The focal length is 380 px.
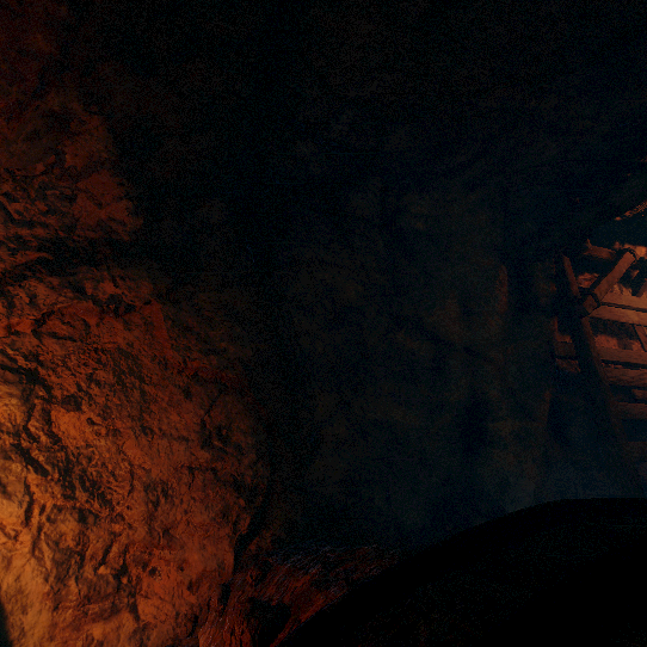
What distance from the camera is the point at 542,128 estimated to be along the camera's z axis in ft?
16.3

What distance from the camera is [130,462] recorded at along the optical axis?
3.57m

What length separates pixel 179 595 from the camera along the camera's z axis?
3.16m

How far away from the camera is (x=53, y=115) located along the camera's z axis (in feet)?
10.9

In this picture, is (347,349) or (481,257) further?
(481,257)

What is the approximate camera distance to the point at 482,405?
5435mm

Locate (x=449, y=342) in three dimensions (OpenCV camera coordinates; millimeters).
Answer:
(1772, 266, 5539)

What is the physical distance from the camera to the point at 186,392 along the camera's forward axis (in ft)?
12.5

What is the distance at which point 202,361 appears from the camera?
3.96 metres

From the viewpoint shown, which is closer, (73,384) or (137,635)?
(137,635)

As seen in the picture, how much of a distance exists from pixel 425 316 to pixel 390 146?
2.29 m

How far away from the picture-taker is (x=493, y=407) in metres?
5.42

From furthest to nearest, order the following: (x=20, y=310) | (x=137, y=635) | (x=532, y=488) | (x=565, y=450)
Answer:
(x=565, y=450) → (x=532, y=488) → (x=20, y=310) → (x=137, y=635)

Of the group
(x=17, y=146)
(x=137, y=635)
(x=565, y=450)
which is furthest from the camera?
(x=565, y=450)

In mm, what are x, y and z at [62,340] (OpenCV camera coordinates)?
(-2604, 174, 3654)

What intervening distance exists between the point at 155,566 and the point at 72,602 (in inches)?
28.2

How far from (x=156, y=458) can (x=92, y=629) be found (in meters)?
1.40

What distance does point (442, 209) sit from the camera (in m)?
5.90

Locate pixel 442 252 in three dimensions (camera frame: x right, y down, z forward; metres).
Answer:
(1.78, -1.07, 5.90)

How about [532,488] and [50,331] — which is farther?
[532,488]

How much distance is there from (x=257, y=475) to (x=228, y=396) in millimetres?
822

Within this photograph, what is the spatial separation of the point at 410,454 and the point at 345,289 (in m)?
2.18

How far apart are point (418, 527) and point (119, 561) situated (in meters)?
2.97
